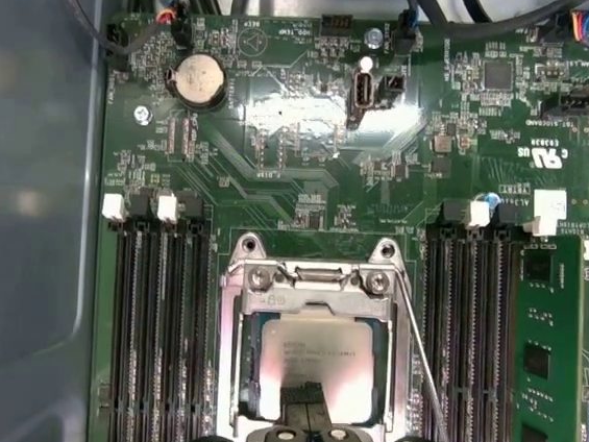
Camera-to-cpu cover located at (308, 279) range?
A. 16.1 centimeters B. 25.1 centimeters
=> A
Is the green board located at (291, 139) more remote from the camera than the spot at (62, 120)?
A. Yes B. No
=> A
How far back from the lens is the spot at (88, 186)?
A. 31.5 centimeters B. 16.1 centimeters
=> B
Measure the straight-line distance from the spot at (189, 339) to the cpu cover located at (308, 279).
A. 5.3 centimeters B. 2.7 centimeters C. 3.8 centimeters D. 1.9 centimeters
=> A
